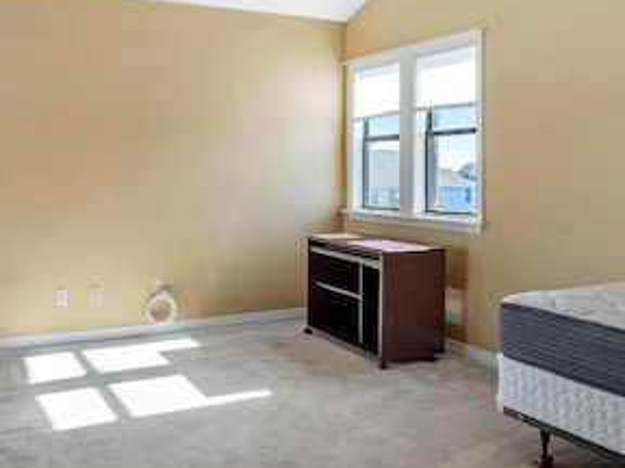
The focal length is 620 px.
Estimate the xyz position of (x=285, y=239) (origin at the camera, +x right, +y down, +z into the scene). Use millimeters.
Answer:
(-259, 31, 5274)

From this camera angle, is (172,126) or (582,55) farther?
(172,126)

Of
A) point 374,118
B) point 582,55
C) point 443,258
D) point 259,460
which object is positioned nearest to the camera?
point 259,460

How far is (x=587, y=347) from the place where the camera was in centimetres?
277

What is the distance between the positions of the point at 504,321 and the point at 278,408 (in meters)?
1.21

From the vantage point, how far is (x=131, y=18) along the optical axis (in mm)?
4345

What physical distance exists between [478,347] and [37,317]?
2.96 m

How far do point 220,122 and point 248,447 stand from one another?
2.69m

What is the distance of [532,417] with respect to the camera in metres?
3.00

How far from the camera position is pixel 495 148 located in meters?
4.21

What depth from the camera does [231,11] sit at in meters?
4.78

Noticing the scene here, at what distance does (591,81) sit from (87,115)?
124 inches

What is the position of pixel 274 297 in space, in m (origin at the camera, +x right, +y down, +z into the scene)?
(-0.35, 0.51, 5.26)

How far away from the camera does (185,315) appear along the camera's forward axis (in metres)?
4.83

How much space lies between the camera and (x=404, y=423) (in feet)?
11.0

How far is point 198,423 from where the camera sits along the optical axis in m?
3.16

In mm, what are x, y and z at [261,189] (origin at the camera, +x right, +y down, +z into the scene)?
(-442, -373, 5110)

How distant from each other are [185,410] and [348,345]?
1.52m

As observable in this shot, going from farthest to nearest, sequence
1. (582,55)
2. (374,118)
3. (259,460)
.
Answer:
1. (374,118)
2. (582,55)
3. (259,460)

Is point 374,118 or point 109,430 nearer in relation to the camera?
point 109,430

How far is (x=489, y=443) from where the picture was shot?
3.19 m

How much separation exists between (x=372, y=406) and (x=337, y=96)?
110 inches

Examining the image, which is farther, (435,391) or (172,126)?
(172,126)
